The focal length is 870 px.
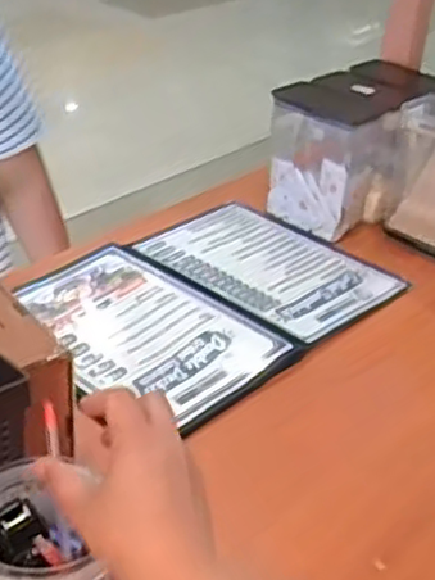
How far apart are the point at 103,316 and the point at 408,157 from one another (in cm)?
47.9

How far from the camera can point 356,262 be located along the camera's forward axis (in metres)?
1.179

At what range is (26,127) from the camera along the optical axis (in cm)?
129.7

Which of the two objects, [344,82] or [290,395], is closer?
[290,395]

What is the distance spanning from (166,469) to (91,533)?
56 mm

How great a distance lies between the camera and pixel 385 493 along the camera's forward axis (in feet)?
2.587

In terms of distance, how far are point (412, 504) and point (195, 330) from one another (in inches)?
12.64

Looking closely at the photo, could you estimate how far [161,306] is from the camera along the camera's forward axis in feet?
3.366

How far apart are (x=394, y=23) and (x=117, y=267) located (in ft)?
1.994

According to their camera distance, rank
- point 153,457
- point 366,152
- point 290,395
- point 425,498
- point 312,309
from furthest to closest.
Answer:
1. point 366,152
2. point 312,309
3. point 290,395
4. point 425,498
5. point 153,457

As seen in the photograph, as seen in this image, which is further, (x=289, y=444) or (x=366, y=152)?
(x=366, y=152)

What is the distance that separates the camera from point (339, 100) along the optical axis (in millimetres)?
1217

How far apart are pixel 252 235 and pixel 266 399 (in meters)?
0.372

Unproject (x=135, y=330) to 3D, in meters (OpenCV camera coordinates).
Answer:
(-0.093, 0.046, 0.983)

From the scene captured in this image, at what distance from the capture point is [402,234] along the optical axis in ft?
3.981

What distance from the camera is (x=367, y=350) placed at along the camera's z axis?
0.997 m

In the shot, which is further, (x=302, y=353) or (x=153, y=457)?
(x=302, y=353)

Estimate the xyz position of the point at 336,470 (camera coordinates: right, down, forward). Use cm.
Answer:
(11.1, 16.8, 80.6)

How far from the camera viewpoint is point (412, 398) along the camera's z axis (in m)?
0.901

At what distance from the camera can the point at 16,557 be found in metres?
0.578

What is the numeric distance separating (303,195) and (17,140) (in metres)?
0.436

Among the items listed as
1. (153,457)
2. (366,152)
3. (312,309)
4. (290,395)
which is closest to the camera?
(153,457)

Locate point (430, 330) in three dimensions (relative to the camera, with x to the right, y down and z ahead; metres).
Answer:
(0.259, 0.050, 1.060)
